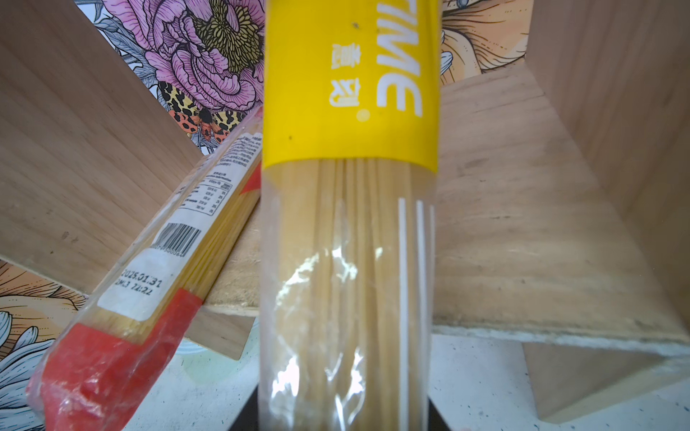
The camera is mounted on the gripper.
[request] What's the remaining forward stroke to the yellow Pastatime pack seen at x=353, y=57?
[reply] Roughly 1.0 in.
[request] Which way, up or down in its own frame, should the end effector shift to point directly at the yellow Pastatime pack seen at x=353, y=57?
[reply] Up.
